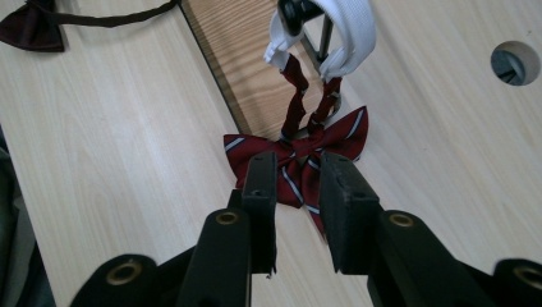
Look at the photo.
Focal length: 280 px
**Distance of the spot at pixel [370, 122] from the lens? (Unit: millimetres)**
Somewhere near 282 millimetres.

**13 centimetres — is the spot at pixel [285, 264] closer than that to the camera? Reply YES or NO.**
NO

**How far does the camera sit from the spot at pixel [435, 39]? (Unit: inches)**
11.5 inches from the camera.

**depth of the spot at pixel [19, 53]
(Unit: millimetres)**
It's roughly 306 millimetres from the lens.

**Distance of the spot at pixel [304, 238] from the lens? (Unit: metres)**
Depth: 0.268 metres.

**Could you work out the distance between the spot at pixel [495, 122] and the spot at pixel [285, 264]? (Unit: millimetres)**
Somewhere around 253 millimetres.

